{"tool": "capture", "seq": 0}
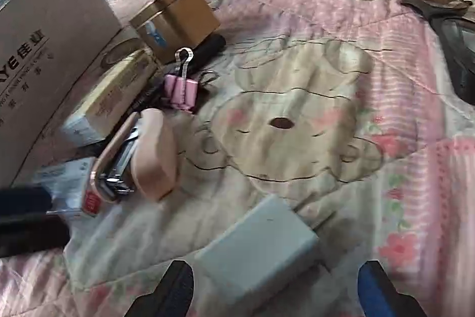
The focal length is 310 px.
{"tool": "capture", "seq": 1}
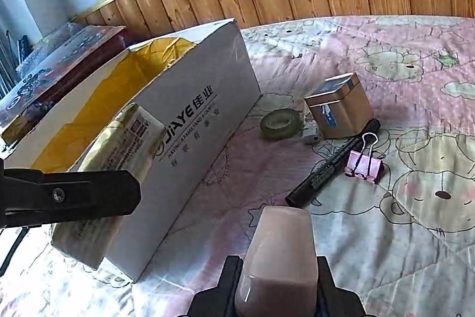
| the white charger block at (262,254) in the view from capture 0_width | 0.042 m |
